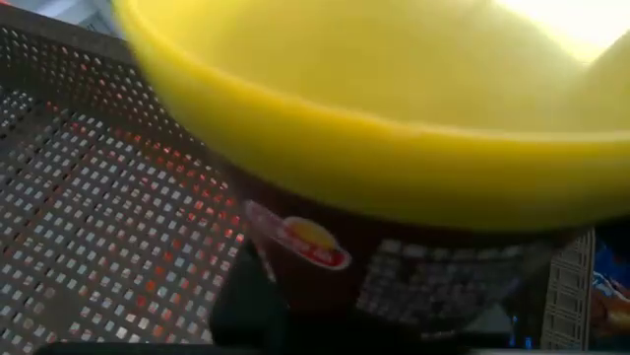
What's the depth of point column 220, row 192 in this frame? 259 millimetres
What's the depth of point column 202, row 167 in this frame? 266 millimetres
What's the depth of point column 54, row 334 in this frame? 213 millimetres
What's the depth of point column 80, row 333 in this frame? 212 millimetres
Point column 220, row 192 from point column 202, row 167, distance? 28 millimetres
